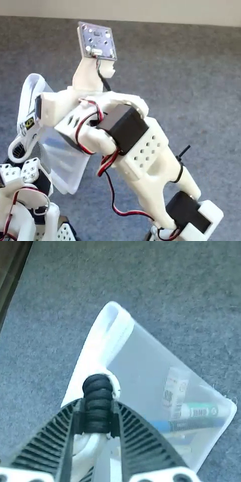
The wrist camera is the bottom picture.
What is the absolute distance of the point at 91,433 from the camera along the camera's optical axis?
12.3 centimetres

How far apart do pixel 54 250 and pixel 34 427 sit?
401mm

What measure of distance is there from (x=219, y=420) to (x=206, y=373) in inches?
2.53

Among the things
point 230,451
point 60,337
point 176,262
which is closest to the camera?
point 230,451

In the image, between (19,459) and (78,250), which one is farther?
(78,250)

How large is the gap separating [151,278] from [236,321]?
15.5cm

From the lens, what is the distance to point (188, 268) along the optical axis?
14.12 inches

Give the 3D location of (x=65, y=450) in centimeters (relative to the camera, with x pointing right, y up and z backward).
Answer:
(-2.2, -3.6, -9.0)

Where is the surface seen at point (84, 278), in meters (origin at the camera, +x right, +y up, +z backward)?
(-0.074, 0.169, -0.463)

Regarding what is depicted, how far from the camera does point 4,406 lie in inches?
19.78

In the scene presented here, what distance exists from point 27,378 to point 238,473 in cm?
41.1

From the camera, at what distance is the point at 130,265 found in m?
0.414

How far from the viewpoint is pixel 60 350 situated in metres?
0.454

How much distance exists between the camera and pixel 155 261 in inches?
15.35

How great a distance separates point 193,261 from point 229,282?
0.068m

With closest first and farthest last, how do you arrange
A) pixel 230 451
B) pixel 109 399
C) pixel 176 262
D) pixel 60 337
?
pixel 109 399, pixel 230 451, pixel 176 262, pixel 60 337

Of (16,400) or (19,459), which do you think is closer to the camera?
(19,459)

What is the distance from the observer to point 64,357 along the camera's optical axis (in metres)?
0.446

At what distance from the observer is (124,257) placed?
1.393 feet

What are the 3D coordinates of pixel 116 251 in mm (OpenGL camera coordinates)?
(-8, 211, -437)

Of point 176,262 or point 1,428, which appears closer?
point 176,262

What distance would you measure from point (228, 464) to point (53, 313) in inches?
16.35

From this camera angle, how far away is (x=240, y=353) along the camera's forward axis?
0.298m
